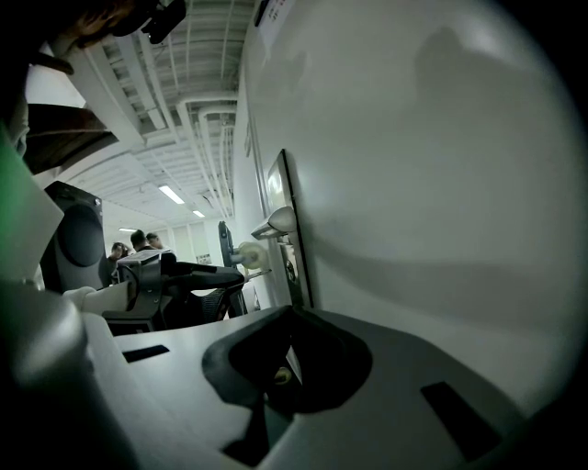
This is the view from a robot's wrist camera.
### Guess how far the handle near (275, 222) is from the lens. (Unit: inches) Answer in JSON.
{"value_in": 4.7}

### Which has the lower depth value, the spot at pixel (295, 136) or the spot at pixel (208, 235)? Answer in JSON.
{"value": "spot at pixel (295, 136)"}

### Camera-to-spot at pixel (326, 221) range, in inches? Answer in JSON.
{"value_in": 6.0}

